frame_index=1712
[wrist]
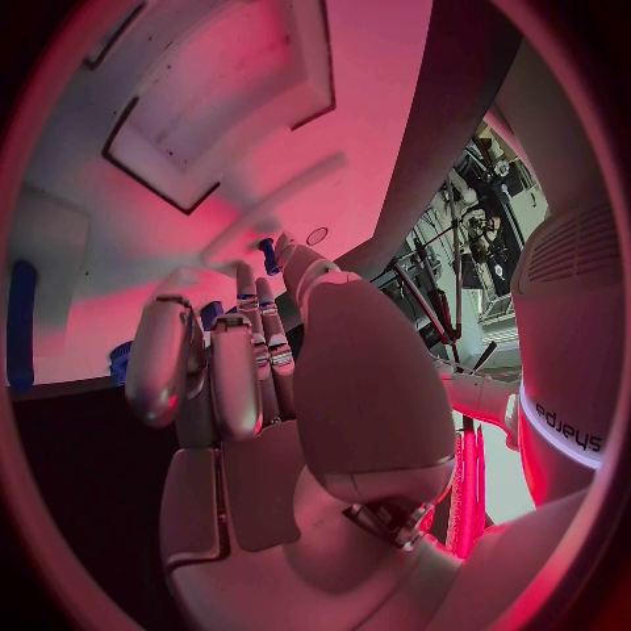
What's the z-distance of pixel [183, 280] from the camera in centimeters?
11.1 cm

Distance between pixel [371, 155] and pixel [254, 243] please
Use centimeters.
9.8 cm

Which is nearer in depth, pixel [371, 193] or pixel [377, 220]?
pixel [371, 193]

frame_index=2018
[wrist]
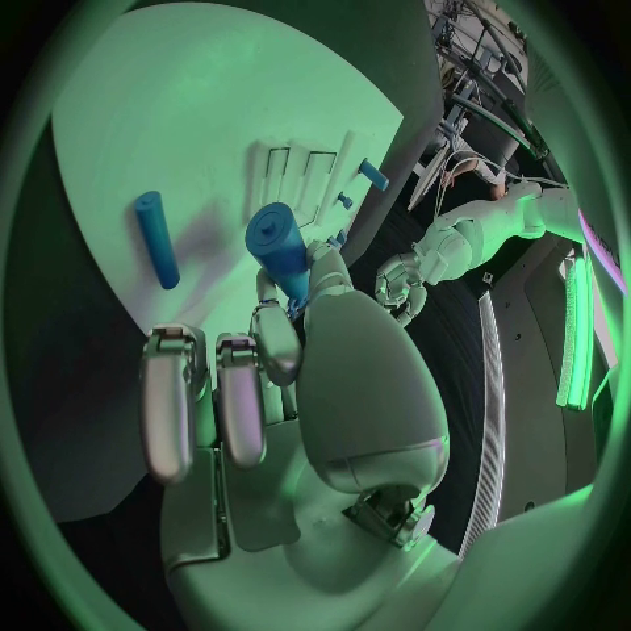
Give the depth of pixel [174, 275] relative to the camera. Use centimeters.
9.0 cm

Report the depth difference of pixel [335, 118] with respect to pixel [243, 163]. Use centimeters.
2.8 cm

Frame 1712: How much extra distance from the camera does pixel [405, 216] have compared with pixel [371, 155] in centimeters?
14.5 cm

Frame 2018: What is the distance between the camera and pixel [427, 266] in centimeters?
29.3 cm

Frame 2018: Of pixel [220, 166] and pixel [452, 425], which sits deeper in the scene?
pixel [452, 425]

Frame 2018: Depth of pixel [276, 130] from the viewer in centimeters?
9.9 cm

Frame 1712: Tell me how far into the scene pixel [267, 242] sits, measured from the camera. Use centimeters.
12.2 cm

